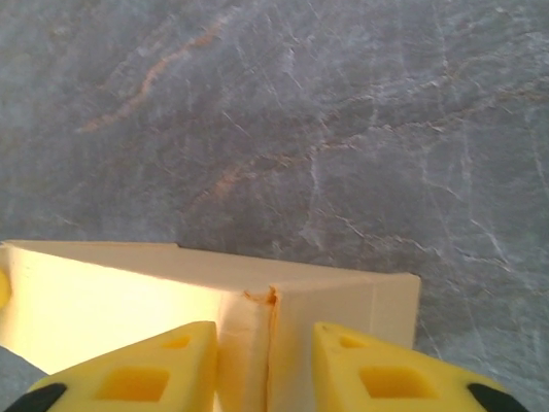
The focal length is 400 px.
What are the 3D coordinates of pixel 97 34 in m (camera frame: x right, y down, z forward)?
(-0.154, -0.149, 0.339)

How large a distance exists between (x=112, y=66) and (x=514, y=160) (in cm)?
29.5

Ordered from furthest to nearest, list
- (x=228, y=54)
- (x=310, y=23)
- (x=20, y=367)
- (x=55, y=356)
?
(x=20, y=367), (x=228, y=54), (x=310, y=23), (x=55, y=356)

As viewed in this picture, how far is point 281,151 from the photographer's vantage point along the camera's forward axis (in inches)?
8.43

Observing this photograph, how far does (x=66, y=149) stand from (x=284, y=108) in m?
0.24

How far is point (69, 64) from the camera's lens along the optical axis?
365 millimetres

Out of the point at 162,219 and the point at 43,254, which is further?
the point at 162,219

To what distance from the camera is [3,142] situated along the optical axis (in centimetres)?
44.3

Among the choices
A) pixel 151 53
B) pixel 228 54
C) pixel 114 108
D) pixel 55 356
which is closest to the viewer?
pixel 55 356

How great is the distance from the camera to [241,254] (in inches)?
8.88

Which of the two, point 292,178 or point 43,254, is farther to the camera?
point 292,178

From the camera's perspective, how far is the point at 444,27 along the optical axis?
0.555 ft

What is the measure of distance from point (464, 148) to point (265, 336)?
0.12m

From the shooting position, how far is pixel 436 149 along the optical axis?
168 mm

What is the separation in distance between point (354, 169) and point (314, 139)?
0.03m

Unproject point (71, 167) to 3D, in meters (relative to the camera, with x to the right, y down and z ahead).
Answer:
(-0.177, -0.034, 0.346)

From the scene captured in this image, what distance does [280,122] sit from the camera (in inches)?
8.51

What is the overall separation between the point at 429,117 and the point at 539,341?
9.3 centimetres

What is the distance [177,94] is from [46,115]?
194mm

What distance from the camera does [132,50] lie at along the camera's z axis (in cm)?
30.5

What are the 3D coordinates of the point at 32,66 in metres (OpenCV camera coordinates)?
(-0.257, -0.148, 0.413)

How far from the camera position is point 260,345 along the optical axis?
93 millimetres

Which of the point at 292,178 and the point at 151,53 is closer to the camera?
the point at 292,178
